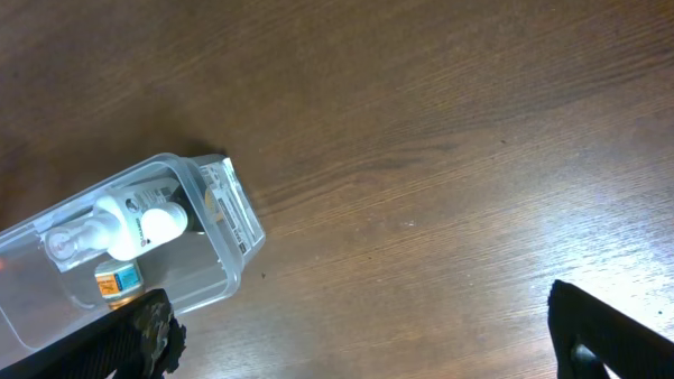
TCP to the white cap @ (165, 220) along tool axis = 17.2 centimetres
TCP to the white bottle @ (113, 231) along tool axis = 18.3 centimetres
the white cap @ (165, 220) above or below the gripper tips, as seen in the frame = Above
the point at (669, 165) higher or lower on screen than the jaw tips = Higher
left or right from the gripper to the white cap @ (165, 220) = Left
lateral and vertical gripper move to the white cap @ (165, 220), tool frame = Left: 14.3 centimetres; down: 7.9 centimetres
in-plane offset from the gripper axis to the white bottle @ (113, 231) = Left: 19.5 centimetres; down: 9.7 centimetres
